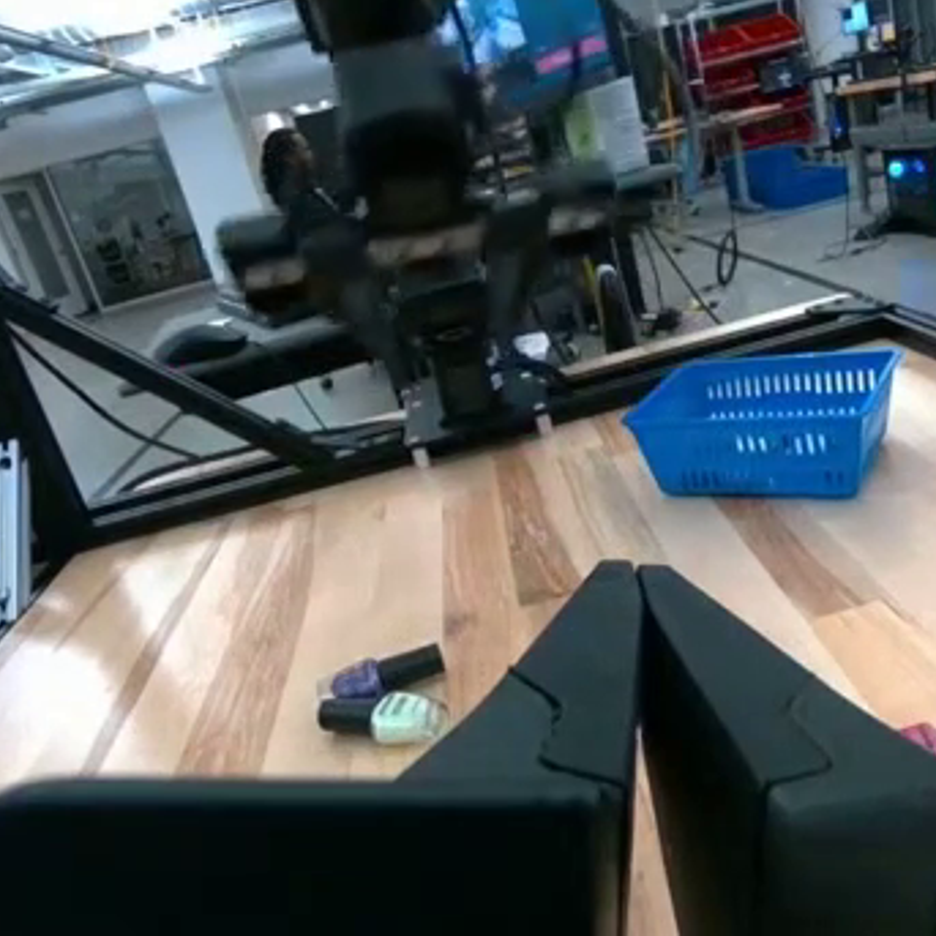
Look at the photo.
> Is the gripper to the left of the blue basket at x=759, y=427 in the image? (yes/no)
yes
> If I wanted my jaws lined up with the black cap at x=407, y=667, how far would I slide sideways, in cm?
left: 8.5
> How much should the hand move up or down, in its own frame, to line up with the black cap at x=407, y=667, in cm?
down: 20.2
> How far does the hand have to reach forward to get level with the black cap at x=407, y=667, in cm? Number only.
27.7
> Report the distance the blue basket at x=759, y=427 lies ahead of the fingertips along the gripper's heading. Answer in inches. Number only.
15.6
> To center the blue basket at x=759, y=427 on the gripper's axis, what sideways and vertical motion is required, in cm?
right: 10.9, down: 11.7
